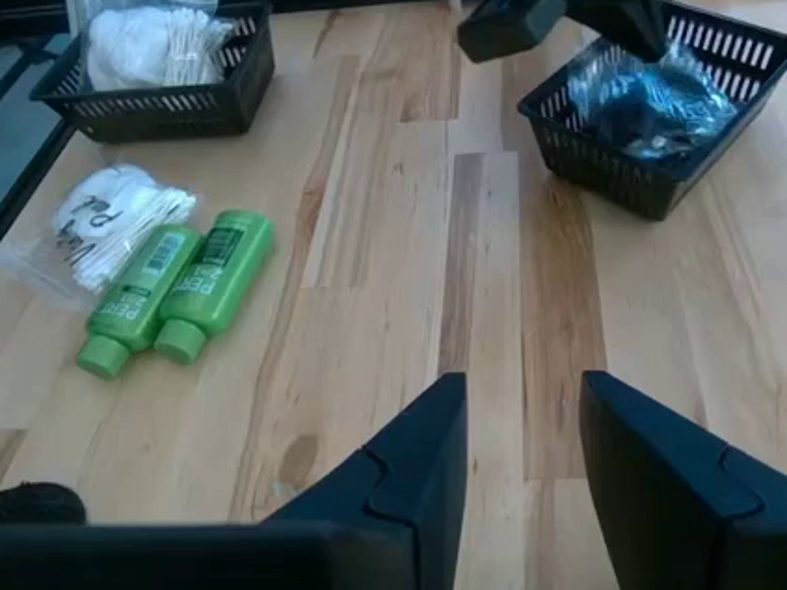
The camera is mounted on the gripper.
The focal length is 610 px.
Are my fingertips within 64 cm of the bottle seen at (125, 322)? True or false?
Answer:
true
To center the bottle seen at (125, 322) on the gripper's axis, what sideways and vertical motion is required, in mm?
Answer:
left: 204 mm; down: 77 mm
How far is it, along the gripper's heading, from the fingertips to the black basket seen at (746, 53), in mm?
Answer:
approximately 328 mm
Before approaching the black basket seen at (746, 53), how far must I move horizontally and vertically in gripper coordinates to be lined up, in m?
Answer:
right: 0.166 m; up: 0.062 m
